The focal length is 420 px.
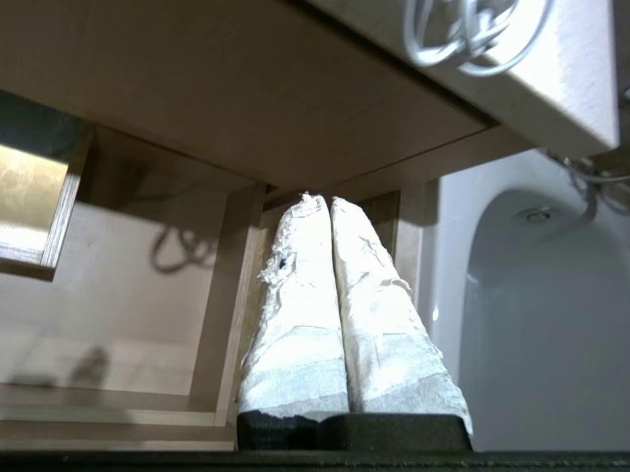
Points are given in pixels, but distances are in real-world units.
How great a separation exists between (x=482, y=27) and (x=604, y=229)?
0.848m

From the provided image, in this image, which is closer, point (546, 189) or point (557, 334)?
point (546, 189)

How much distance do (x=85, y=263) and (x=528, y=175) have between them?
738mm

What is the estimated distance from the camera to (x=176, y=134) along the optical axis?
496 mm

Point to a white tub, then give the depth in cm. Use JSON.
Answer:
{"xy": [552, 315], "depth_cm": 103.4}

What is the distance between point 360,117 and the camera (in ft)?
1.304

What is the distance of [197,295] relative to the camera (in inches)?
28.66

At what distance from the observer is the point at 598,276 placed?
3.134ft

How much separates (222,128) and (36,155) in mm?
368

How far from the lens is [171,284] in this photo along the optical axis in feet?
2.314

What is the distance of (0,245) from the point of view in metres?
0.480

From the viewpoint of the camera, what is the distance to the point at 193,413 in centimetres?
59.1

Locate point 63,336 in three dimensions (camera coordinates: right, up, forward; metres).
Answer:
(-0.373, -0.149, 0.606)

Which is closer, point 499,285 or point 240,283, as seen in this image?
point 240,283

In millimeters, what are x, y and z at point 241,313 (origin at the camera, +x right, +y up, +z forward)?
(-113, -117, 643)

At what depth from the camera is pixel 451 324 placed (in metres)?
0.565

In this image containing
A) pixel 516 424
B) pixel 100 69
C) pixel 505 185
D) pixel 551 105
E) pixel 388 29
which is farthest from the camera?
pixel 516 424

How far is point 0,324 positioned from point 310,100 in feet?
1.740
